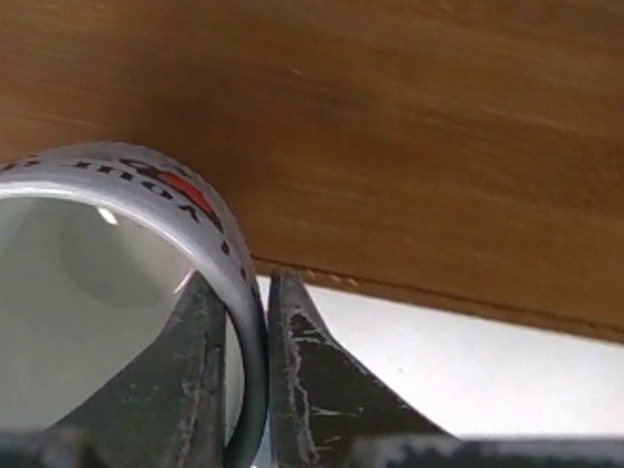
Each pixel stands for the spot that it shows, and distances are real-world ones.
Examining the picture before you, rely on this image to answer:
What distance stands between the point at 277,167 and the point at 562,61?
8.6cm

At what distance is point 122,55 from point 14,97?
32mm

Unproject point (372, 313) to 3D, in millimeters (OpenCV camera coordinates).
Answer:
(19, 25, 263)

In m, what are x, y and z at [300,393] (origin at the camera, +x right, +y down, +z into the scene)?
(-0.001, 0.018, 0.091)

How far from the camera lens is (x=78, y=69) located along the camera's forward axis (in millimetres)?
221

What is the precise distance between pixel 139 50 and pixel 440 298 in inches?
4.37

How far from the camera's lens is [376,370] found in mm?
265

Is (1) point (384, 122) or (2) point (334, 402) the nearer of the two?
(2) point (334, 402)

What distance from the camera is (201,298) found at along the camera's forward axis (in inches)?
4.99

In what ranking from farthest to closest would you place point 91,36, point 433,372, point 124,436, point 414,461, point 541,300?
point 433,372 > point 541,300 > point 91,36 > point 124,436 > point 414,461

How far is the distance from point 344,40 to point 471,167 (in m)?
0.051

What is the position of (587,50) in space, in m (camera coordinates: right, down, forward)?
(0.077, -0.052, 0.233)

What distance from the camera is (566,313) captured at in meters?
0.243

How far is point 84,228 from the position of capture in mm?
168

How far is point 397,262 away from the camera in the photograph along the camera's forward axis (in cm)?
23.7

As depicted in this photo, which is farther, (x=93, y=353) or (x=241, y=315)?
(x=93, y=353)

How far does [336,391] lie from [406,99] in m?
0.151

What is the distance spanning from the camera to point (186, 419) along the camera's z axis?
8.3cm

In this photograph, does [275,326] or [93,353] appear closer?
[275,326]

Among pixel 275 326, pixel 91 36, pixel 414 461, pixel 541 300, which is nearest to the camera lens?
pixel 414 461

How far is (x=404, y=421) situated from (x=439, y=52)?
164mm

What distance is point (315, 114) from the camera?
229mm

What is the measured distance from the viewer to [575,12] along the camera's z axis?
232 millimetres
